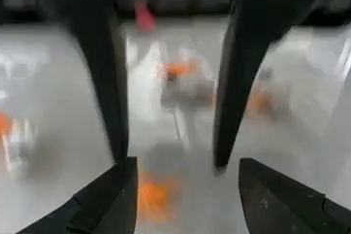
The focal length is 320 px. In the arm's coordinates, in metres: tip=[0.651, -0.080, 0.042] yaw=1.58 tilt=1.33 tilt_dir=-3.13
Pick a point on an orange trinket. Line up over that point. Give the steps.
Orange trinket: pixel (153, 196)
Going straight down, the gripper lands at: (185, 229)
Offset right in the picture ≈ -0.014 m
Offset up in the picture ≈ 0.017 m
Picture right, in the arm's axes = (cos(yaw), sin(yaw)) = (cos(1.58), sin(1.58)) = (-0.009, 1.000)
Picture up, in the arm's axes = (-sin(yaw), cos(yaw)) = (-1.000, -0.009)
Move = offset right × picture right + offset up × picture up = -0.014 × (-0.009, 1.000) + 0.017 × (-1.000, -0.009) = (-0.017, -0.014) m
New position = tip + move = (0.651, -0.080) + (-0.017, -0.014) = (0.634, -0.094) m
Distance to move = √((-0.017)² + (-0.014)²) = 0.022 m
Lined up before the move (within 0.02 m)? 0.022 ≥ 0.02, so no
